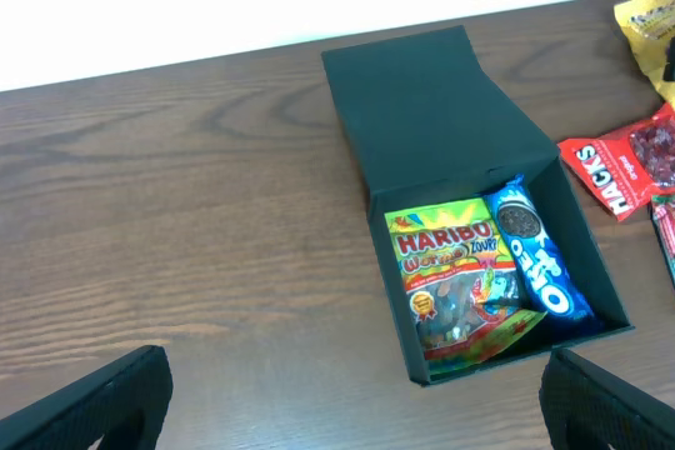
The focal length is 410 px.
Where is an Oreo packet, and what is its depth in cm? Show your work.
Pixel: (556, 298)
Edge pixels: (500, 190), (571, 326)
Span in the image = √((571 − 500)² + (326 − 190)²) = 153 px
Physical span ≈ 15.4 cm
Distance = focal length × physical span / span in the image = 410 × 15.4 / 153 = 41.3 cm
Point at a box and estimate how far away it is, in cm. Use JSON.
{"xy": [443, 138], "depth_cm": 43.9}
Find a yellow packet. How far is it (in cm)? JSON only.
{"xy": [643, 29], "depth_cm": 53.4}
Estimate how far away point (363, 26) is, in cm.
55.2
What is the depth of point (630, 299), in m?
0.450
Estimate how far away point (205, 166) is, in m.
0.487
